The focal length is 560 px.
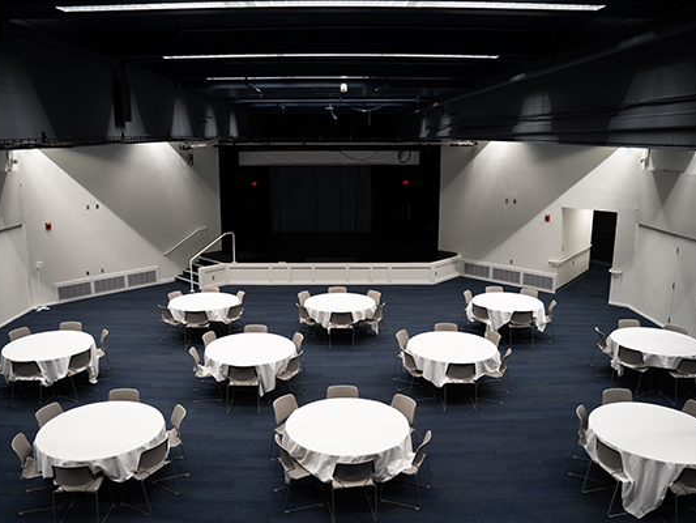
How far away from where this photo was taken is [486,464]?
7.00 meters

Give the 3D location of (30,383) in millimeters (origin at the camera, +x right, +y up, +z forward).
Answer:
(-5261, -2024, 9217)

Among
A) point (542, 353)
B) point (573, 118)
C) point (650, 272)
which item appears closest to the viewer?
point (573, 118)

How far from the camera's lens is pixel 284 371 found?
8.52m

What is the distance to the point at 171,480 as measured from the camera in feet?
21.6

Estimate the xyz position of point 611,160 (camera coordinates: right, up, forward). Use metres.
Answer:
(6.28, 2.41, 13.58)

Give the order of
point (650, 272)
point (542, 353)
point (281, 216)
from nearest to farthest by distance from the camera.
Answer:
point (542, 353) < point (650, 272) < point (281, 216)

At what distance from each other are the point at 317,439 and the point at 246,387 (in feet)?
10.8

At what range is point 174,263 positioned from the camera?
16.5 m

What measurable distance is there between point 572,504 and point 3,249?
11921 millimetres

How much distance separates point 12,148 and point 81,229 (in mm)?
7367

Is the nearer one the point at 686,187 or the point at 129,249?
the point at 686,187

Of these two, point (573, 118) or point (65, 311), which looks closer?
point (573, 118)

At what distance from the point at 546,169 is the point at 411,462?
1069 centimetres

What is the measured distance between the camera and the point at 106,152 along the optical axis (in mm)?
14205

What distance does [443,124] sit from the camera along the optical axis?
50.8 feet

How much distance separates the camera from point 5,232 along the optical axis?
12.3m

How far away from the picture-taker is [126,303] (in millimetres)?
13815

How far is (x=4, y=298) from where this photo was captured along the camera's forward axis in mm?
12155

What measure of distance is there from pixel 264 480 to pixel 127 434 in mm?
1658

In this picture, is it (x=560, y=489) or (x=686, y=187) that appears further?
(x=686, y=187)

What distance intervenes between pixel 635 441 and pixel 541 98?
18.8ft

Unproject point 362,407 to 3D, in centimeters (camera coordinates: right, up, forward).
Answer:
(17, -177, 686)
